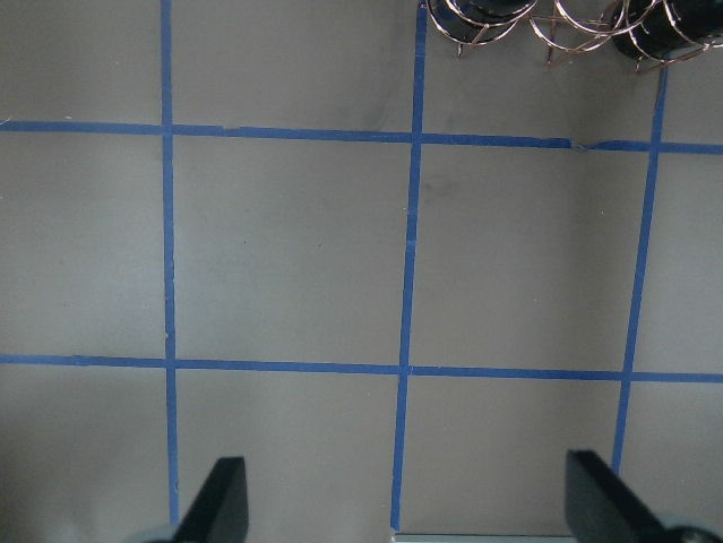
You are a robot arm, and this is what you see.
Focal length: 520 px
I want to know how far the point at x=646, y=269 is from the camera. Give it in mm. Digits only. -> 533
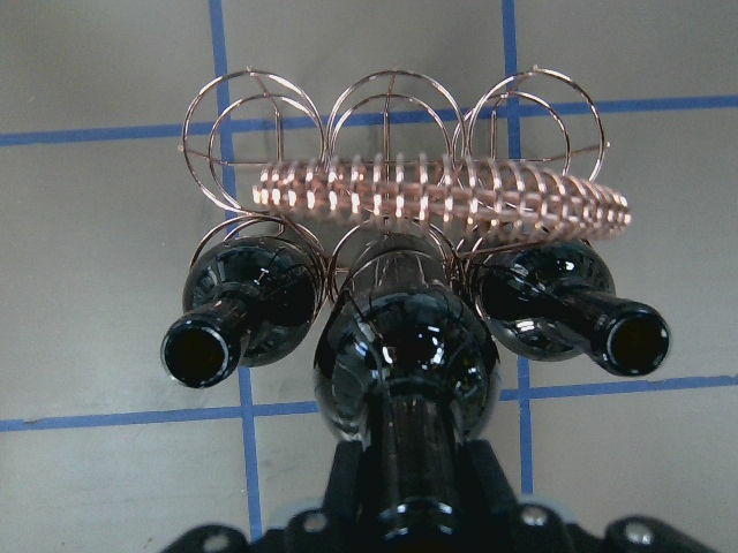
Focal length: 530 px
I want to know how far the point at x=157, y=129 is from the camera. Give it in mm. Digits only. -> 434
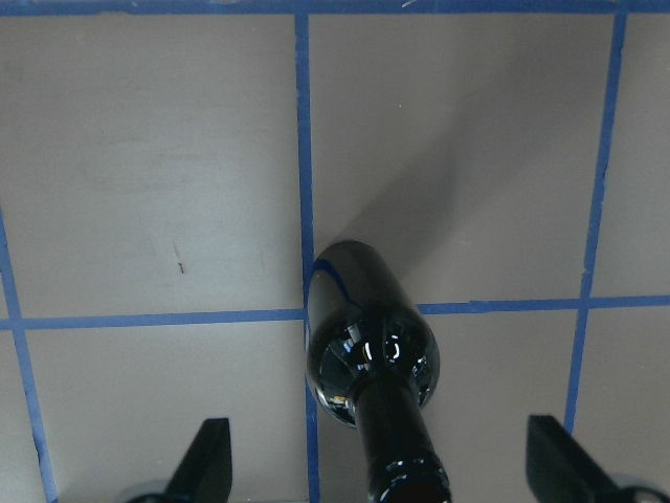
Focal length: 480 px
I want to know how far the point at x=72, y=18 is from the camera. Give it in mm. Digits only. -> 341
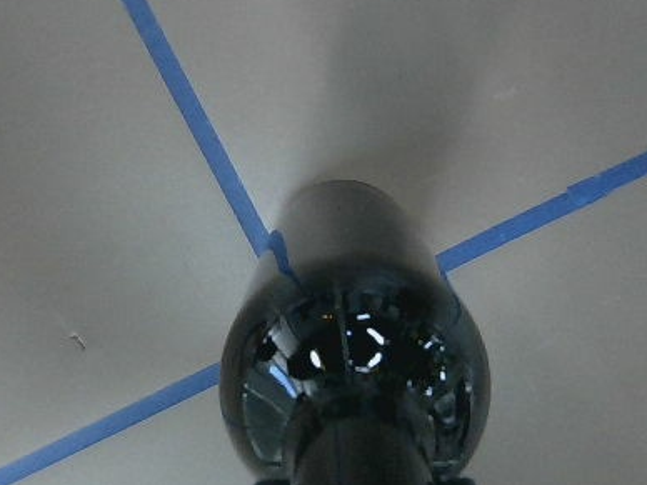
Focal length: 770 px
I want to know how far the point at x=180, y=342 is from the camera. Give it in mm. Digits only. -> 373
